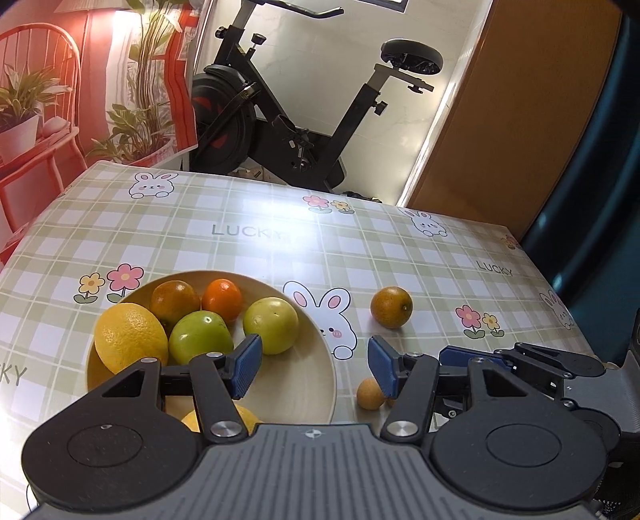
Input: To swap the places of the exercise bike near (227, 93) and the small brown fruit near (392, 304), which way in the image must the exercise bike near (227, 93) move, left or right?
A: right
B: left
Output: A
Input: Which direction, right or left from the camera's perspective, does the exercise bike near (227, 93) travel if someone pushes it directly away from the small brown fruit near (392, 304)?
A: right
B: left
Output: B
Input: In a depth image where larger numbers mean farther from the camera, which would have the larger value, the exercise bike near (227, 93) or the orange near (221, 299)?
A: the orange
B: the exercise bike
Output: B
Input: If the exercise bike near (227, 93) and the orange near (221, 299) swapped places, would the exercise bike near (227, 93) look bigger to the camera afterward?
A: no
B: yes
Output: B
